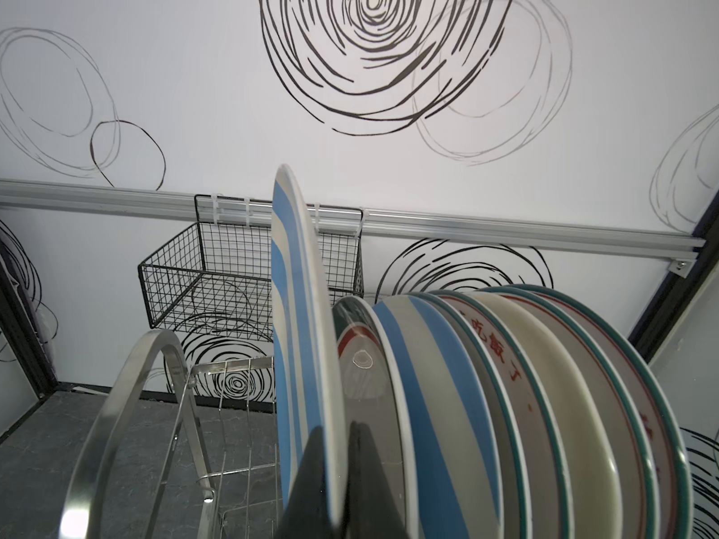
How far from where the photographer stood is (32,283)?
1.866ft

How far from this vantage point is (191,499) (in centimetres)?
47.7

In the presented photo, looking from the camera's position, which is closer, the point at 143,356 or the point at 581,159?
the point at 143,356

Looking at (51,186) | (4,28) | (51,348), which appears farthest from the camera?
(51,348)

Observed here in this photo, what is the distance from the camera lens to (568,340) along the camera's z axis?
18.7cm

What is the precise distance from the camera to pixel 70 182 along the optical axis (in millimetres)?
475

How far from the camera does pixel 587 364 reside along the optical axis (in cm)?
17.7

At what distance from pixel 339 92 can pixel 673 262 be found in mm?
585

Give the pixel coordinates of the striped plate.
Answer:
(303, 304)

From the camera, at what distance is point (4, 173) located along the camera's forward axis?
1.534 feet

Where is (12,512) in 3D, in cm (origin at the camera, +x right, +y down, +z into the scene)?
(-54.0, 35.4, 42.6)

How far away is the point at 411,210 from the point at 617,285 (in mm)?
383

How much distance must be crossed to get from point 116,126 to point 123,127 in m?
0.011

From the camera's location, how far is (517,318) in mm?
197

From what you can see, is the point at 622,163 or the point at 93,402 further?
the point at 93,402

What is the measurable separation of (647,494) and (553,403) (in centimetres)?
5.0

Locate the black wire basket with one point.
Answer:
(242,279)

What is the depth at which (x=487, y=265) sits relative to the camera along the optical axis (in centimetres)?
54.0

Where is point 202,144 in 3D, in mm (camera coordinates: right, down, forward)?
(-244, -181, 447)
